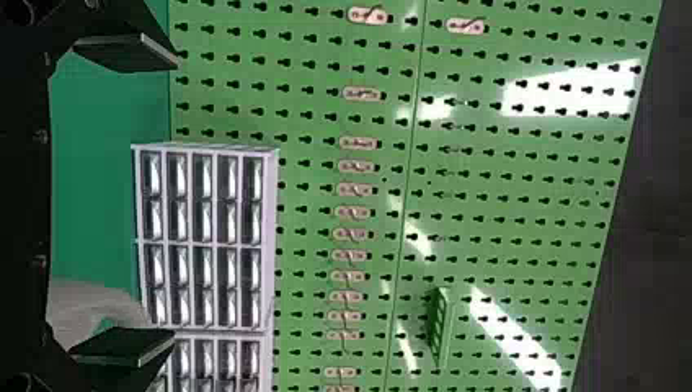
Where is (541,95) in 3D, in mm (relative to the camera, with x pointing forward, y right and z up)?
(748, 418, 220)

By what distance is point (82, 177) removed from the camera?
464 mm

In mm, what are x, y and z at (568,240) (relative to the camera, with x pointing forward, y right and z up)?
(823, 525, -100)

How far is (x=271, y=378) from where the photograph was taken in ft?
2.750

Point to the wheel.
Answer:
(90, 311)

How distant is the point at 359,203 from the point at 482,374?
0.547 meters

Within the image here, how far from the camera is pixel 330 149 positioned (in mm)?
741

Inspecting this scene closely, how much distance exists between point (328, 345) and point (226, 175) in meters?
0.483

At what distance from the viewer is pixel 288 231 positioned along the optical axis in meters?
0.772

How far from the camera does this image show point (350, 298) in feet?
2.666

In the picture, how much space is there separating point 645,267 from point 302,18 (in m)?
1.059

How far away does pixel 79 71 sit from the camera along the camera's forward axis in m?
0.440

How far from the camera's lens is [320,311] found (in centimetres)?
81.4

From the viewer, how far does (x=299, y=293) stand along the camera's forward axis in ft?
2.716

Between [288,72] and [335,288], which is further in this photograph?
[335,288]

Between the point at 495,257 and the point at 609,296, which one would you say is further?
the point at 609,296

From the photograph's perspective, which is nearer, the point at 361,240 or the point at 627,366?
the point at 361,240

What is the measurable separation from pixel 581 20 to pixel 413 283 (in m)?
0.662
